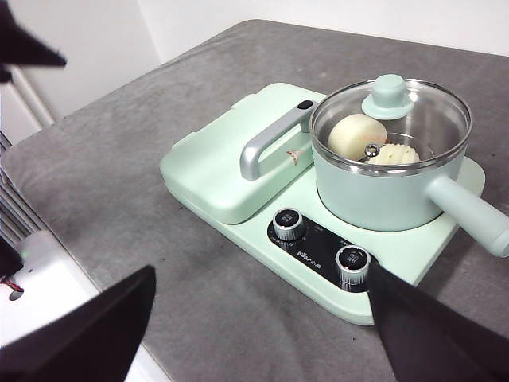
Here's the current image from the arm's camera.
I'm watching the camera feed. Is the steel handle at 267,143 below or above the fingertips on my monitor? above
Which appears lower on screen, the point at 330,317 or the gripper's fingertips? the point at 330,317
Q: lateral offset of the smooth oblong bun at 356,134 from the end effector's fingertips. right 11 cm
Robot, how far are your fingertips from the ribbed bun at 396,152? 28 cm
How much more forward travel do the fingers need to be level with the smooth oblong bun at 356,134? 30 cm
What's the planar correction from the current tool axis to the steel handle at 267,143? right 1 cm, down 3 cm
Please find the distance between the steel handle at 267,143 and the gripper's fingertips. 31 cm
